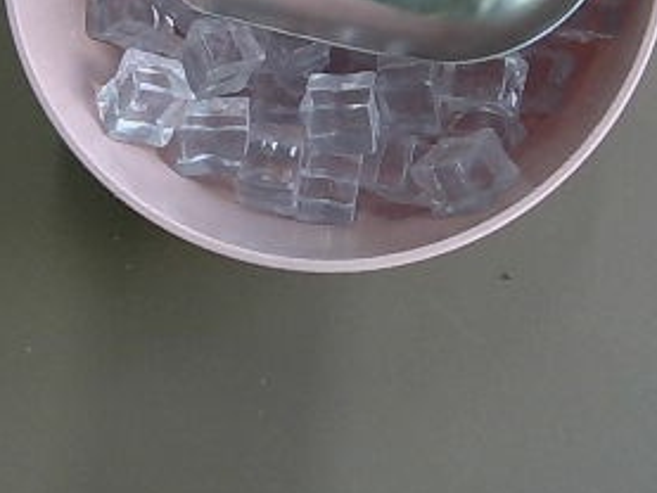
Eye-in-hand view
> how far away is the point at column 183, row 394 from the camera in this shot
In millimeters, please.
about 413 millimeters
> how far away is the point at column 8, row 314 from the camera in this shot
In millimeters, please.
about 420 millimeters
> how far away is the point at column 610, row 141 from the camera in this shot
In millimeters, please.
about 402 millimeters
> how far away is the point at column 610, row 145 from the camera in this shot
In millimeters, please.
about 402 millimeters
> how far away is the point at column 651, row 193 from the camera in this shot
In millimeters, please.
about 400 millimeters
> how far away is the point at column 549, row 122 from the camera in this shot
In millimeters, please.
about 341 millimeters
